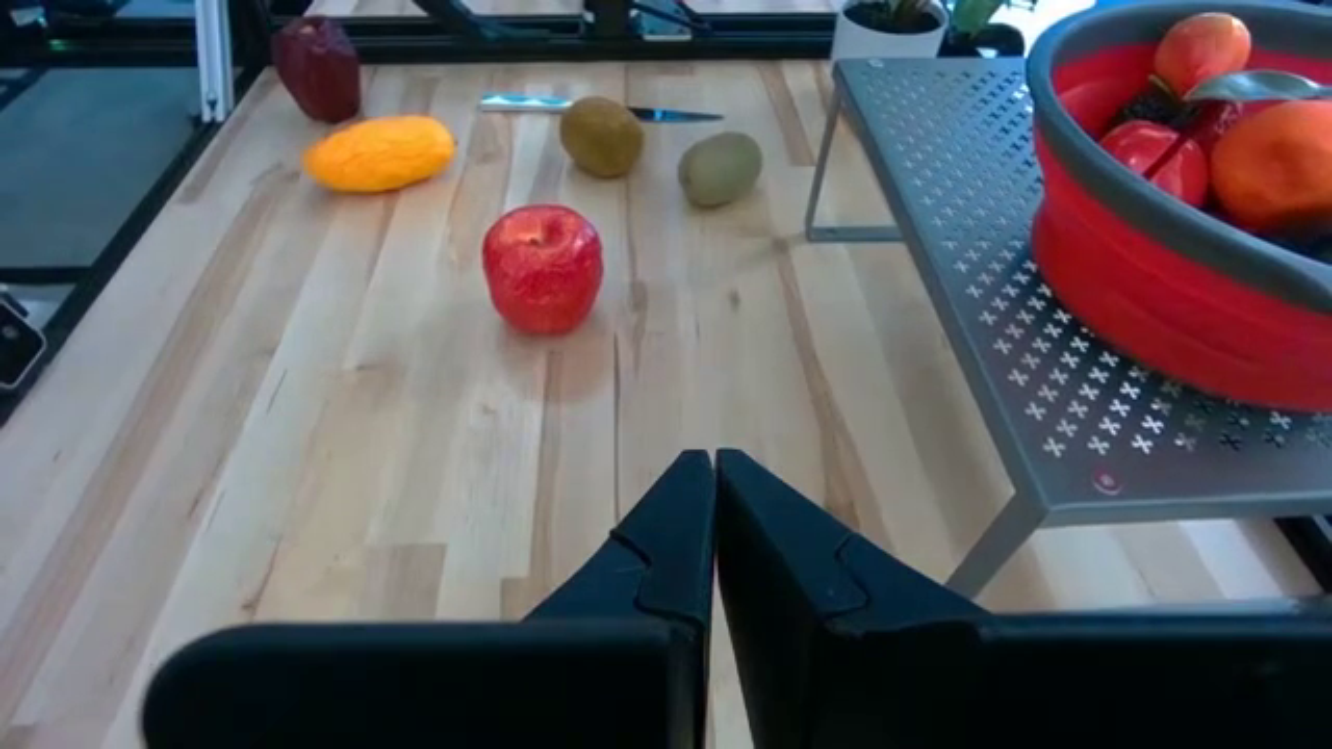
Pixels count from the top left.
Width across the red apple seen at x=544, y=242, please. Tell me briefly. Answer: roughly 7.1 cm
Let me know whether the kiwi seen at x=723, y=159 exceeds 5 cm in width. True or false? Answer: True.
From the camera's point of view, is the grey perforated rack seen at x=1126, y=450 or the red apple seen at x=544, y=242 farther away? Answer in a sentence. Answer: The red apple is the more distant one.
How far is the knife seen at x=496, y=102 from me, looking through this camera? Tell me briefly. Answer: Maybe 64.4 cm.
